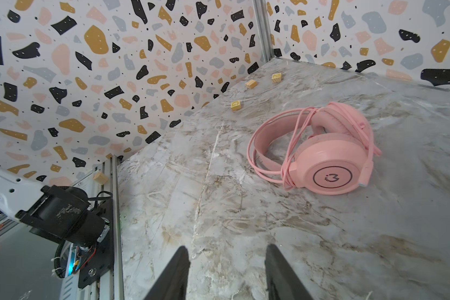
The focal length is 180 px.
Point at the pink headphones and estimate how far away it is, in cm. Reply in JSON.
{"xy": [329, 166], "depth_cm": 25.7}
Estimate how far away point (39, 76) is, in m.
0.499
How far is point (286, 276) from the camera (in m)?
0.071
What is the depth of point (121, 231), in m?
0.420
